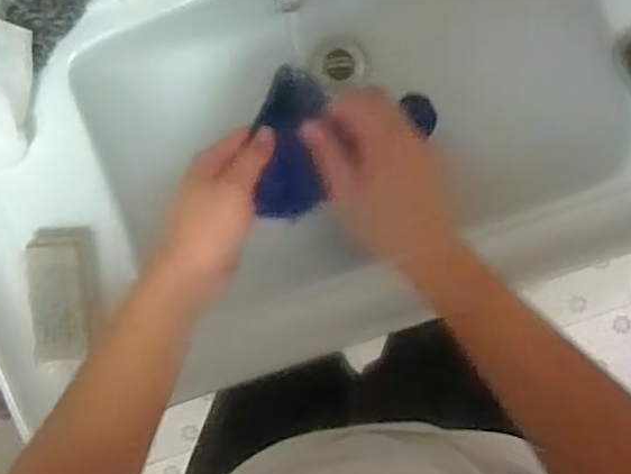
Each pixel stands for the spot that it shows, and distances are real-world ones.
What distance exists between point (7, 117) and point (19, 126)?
14mm

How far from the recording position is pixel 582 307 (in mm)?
1445

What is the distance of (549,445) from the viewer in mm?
535

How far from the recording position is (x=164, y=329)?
1.537 feet

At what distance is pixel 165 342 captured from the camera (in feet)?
1.539

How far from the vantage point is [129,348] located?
457mm

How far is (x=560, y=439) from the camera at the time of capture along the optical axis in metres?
0.526

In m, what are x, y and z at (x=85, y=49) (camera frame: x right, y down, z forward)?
(-0.209, -0.171, 0.615)

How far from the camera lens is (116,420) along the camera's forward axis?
446 mm

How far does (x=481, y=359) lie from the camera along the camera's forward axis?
0.540 metres

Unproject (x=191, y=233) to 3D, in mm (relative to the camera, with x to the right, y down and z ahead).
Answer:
(-85, -4, 477)

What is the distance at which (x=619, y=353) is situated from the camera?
146.2cm

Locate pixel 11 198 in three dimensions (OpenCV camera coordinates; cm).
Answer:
(-28.3, -3.8, 64.5)
